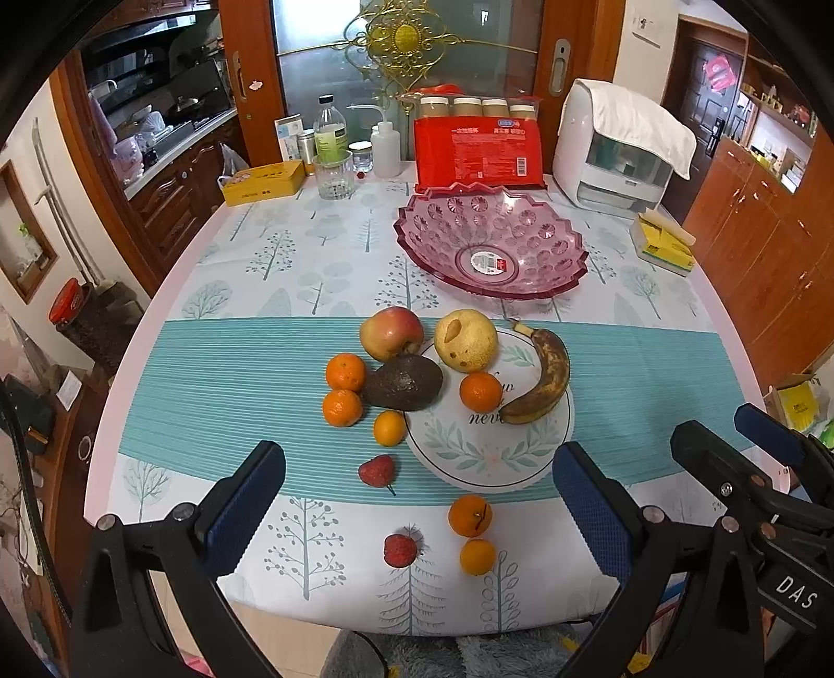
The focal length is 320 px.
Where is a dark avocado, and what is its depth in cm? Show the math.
Position in the image: (406, 385)
Edges: (368, 376), (440, 388)
Span in the image = sqrt((440 - 368)**2 + (388 - 376)**2) = 73 px
Real span ~ 7.4 cm
Distance = focal length * real span / span in the image = 320 * 7.4 / 73 = 32.4 cm
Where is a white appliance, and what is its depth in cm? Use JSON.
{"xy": [606, 175], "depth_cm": 49.3}
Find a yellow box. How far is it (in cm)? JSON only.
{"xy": [279, 180], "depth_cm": 57.3}
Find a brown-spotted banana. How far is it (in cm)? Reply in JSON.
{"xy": [531, 406], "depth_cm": 31.5}
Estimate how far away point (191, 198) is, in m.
1.227
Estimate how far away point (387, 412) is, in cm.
31.4
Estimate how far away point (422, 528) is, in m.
0.273
